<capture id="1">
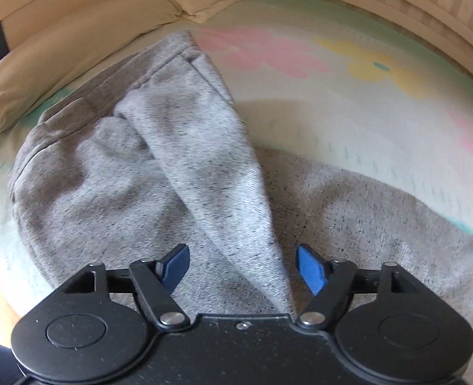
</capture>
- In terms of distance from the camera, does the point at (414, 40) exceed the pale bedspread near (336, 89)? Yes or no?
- Yes.
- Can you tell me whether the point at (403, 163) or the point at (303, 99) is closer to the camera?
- The point at (403, 163).
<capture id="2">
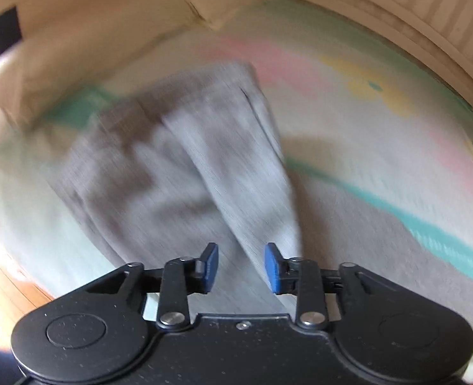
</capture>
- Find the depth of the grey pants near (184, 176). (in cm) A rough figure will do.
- 24 cm.
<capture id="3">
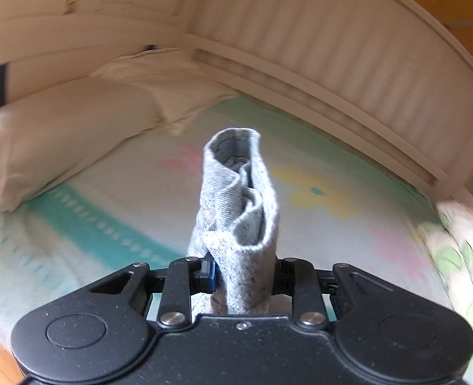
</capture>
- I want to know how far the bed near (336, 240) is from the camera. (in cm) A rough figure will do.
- 56 cm.
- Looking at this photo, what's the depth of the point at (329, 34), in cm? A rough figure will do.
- 101 cm.
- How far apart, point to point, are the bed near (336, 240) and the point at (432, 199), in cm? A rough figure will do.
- 124 cm.
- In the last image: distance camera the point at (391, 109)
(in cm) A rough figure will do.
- 111 cm.
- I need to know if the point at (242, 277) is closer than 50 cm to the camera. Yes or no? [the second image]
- Yes.
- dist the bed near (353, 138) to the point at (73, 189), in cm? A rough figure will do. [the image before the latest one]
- 43 cm.
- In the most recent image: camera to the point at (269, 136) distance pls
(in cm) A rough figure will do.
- 93 cm.
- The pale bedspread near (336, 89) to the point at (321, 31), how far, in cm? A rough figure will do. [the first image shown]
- 37 cm.
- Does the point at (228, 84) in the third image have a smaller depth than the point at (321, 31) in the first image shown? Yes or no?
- No.
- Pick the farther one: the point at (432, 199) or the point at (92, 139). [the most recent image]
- The point at (432, 199).
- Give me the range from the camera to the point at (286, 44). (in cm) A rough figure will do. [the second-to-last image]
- 57 cm.
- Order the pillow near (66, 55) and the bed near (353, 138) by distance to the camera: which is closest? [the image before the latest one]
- The pillow.
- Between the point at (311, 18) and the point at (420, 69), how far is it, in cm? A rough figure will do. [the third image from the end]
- 40 cm.
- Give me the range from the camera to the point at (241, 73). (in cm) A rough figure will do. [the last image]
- 125 cm.
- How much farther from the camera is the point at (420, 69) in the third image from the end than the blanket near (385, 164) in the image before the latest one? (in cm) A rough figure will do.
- 13 cm.
